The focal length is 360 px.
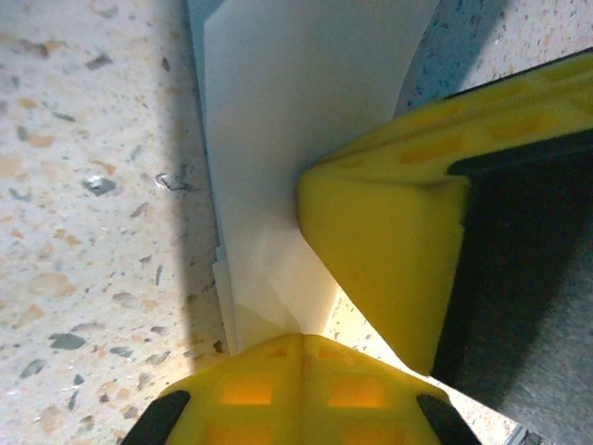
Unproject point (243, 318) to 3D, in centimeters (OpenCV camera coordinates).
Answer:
(-1.2, 2.1, 7.9)

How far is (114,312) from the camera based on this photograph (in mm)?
62

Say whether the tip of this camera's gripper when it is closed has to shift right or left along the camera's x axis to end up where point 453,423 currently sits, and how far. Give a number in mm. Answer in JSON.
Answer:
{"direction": "right", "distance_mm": 23}

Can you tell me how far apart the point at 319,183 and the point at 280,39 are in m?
0.03

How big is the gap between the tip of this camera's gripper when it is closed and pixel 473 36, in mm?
98

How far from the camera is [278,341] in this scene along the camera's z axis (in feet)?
0.28

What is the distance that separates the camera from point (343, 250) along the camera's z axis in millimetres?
66

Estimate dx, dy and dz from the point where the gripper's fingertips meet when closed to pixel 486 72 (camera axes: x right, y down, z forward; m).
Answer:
(0.056, -0.079, 0.015)

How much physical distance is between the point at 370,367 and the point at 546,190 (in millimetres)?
48

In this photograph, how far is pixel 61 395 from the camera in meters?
0.06

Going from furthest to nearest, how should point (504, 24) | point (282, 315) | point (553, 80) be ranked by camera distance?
point (504, 24) > point (282, 315) > point (553, 80)

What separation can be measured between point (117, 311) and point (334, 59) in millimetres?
63

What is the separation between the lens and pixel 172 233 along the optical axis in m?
0.06

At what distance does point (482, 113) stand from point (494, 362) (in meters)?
0.04

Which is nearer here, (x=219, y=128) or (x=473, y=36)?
(x=219, y=128)

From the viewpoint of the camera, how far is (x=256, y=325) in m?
0.08

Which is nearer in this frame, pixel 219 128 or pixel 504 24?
pixel 219 128

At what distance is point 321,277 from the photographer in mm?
90

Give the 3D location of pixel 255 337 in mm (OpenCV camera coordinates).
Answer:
(-9, 27, 82)

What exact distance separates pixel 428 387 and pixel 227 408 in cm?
3.6

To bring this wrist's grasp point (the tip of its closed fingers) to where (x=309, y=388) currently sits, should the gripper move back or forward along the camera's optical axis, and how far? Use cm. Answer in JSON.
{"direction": "back", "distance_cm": 2.8}

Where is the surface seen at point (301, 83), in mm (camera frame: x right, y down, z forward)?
(1, -27, 70)

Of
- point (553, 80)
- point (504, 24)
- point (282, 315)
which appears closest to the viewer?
point (553, 80)

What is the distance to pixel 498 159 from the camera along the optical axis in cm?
4.2

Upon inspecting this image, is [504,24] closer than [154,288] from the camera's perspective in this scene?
No

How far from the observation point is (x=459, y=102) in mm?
74
